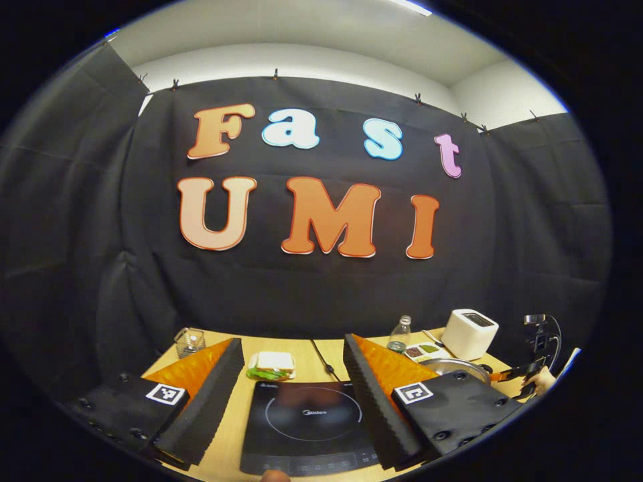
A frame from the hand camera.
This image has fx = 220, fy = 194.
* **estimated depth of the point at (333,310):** 30.8 in
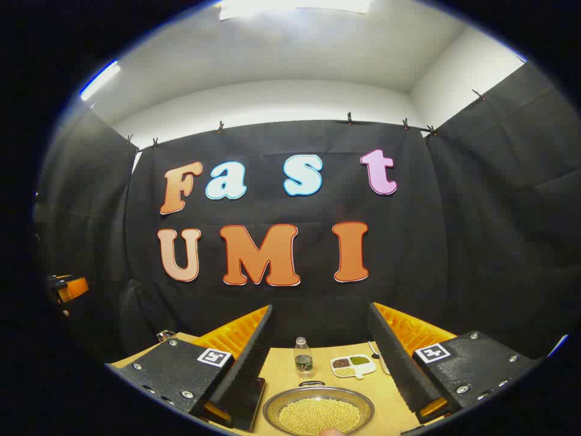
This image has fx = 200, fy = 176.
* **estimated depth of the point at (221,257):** 33.3 in
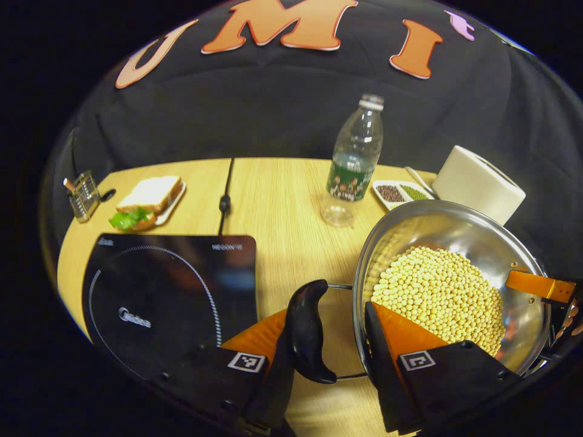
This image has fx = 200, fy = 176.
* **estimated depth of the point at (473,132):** 16.5 in
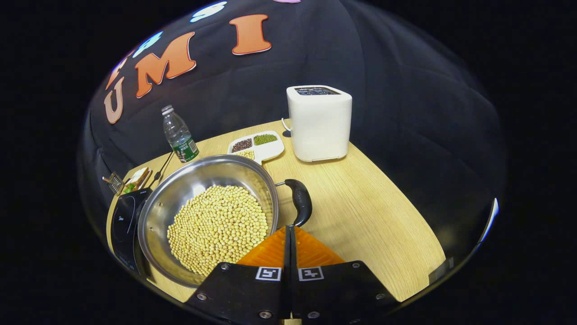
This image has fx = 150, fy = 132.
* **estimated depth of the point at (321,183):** 10.4 in
